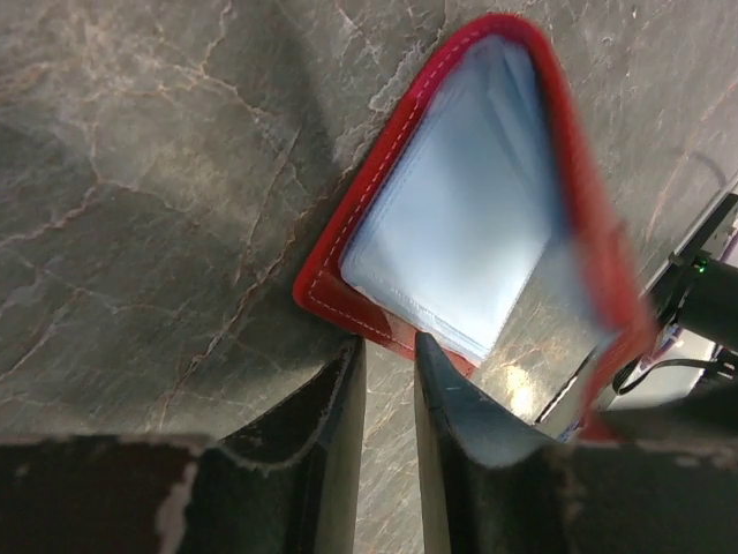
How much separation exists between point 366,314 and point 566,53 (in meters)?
0.110

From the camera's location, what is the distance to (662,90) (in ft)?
0.752

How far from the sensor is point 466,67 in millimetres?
131

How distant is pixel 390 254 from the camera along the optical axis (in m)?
0.138

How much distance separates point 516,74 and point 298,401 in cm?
11.3

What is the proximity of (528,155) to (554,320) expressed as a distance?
0.119 m

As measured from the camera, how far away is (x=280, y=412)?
88 mm

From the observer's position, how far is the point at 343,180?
121 millimetres

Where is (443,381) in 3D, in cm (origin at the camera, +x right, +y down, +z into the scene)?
(1.5, 2.1, 10.1)

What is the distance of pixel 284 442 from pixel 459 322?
11.0 centimetres

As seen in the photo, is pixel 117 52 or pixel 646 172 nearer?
pixel 117 52

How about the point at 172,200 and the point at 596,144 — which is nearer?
the point at 172,200

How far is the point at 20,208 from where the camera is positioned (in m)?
0.080

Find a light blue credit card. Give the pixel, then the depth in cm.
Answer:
[461, 221], 15.4 cm

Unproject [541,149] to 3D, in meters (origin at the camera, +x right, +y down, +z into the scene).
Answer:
(0.059, -0.044, 0.169)

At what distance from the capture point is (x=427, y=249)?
0.485 ft

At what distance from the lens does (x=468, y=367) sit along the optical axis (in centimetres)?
19.1

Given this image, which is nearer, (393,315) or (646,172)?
(393,315)
